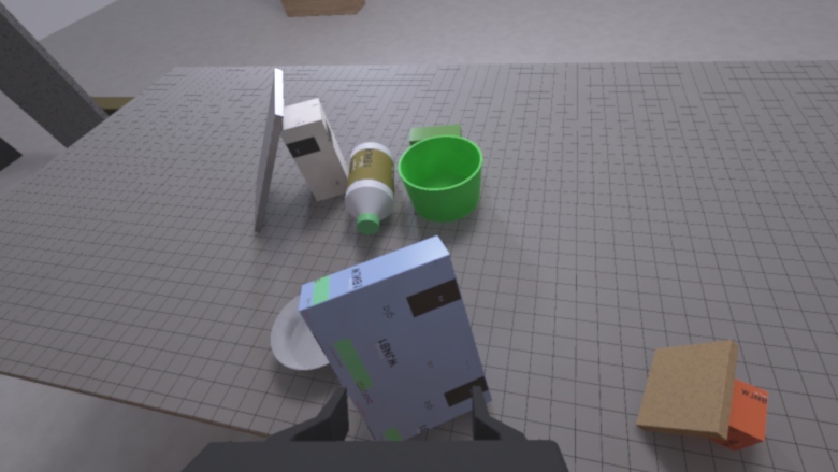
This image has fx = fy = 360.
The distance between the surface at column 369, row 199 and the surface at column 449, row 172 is 15.5cm.
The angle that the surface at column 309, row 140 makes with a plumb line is 0 degrees.
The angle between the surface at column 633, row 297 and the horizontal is 0 degrees.
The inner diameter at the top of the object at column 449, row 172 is 11.3cm.
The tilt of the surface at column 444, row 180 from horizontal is 1 degree.
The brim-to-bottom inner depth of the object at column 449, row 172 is 6.6cm.
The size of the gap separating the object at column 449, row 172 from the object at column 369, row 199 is 1.8cm.
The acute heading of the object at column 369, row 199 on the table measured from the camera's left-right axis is 88 degrees.
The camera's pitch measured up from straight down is 42 degrees.
